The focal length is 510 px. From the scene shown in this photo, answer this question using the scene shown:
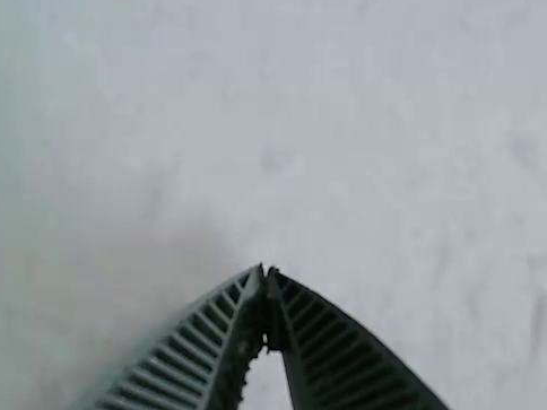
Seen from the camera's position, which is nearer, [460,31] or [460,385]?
[460,385]

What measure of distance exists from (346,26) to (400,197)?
0.06 meters

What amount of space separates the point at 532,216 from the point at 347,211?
56mm

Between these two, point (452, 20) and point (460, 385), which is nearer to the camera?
point (460, 385)

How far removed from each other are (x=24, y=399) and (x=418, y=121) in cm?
13.1

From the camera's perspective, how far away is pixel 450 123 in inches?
6.04

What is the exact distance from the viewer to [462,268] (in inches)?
5.71

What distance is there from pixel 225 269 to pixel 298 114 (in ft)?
0.16

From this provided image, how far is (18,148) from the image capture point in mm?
144

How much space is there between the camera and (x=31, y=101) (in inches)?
5.77

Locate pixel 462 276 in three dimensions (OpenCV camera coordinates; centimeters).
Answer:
(5.4, 2.0, 14.5)

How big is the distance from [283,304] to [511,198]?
8.2 cm

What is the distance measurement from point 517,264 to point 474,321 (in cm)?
2.1

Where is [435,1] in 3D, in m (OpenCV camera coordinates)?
(0.052, -0.065, 0.161)

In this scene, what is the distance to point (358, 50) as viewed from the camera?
15.6 centimetres

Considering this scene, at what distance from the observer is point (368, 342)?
9.8 centimetres

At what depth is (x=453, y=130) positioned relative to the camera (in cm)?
15.3

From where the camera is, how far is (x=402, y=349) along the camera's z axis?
0.14 metres

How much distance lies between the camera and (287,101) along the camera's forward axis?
0.497 ft

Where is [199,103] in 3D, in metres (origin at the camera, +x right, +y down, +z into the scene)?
(-0.022, -0.030, 0.150)
